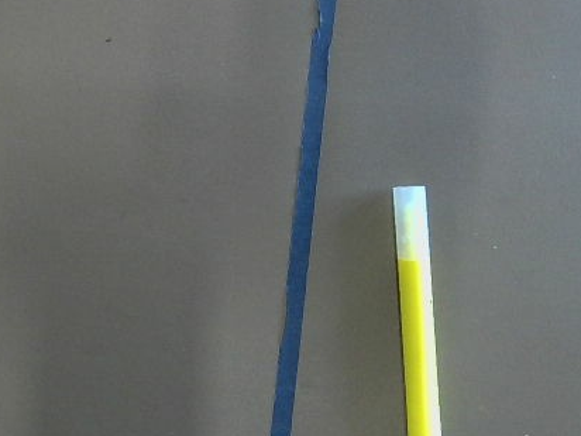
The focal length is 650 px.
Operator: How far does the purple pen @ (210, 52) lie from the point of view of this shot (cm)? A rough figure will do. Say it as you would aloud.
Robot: No purple pen in view.
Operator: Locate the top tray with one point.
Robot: Not visible.
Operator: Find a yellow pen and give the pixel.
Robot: (418, 319)
